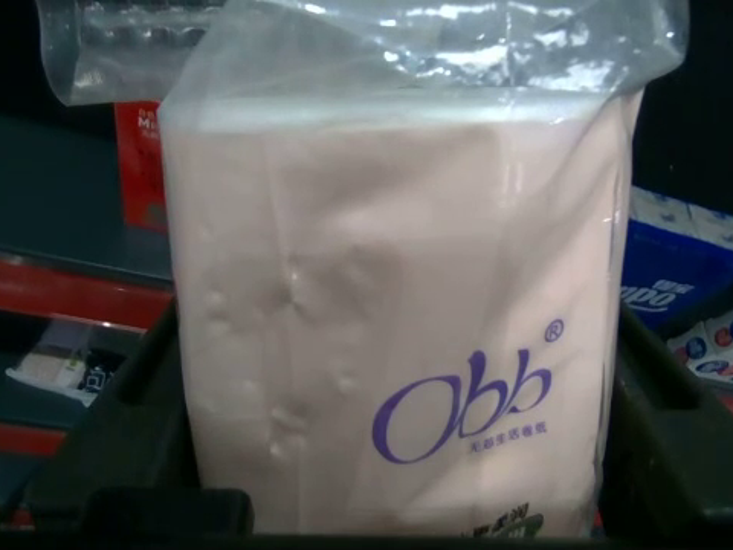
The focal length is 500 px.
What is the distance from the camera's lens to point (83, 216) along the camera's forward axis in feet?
1.269

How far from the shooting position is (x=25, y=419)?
66.5cm

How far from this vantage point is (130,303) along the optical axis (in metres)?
0.374

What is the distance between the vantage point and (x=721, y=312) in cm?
47.8

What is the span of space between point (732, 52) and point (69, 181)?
0.518 metres

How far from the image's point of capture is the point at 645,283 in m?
0.405

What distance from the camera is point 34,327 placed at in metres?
0.710

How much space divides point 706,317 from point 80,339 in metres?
0.765

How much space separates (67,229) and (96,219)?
2.3 cm

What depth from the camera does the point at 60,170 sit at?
1.330 feet

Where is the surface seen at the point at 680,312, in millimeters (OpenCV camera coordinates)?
(265, 32, 436)

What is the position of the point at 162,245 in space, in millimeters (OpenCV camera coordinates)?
(-163, -24, 394)

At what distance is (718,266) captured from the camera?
1.259 ft

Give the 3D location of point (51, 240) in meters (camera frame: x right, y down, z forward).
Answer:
(-0.237, -0.026, 0.367)

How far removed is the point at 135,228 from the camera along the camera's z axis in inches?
15.54

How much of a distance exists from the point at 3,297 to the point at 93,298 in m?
0.065
